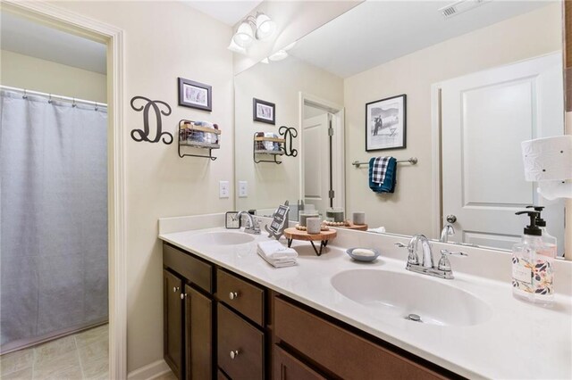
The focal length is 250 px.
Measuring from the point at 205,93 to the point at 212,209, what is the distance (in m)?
0.85

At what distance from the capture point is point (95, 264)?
2.22 metres

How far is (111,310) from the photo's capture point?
1.51 metres

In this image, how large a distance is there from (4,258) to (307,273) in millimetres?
2349

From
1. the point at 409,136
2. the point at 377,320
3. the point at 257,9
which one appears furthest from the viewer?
the point at 257,9

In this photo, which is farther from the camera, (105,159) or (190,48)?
(105,159)

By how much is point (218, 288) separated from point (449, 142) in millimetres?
1128

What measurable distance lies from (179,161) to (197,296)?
92 cm

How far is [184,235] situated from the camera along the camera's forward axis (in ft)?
5.35

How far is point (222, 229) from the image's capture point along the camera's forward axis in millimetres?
1834

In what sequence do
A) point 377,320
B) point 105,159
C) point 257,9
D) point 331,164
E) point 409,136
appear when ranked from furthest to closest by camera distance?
point 105,159 → point 257,9 → point 331,164 → point 409,136 → point 377,320

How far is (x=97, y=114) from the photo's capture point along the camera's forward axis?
226 cm

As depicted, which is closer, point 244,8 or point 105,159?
point 244,8

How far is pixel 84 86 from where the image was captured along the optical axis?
8.21 feet

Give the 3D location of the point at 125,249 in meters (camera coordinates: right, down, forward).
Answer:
(-0.95, 0.35, 1.51)

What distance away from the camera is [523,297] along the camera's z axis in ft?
2.29

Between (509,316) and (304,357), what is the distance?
534 millimetres

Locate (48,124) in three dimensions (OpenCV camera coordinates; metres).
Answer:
(-1.89, -0.52, 2.03)

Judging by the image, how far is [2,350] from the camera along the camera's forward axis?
1.82 meters

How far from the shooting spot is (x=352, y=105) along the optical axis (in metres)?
1.31

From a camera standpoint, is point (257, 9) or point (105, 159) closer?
point (257, 9)

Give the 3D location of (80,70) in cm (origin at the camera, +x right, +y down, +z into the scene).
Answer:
(-199, -117, 248)

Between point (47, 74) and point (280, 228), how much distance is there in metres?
2.64
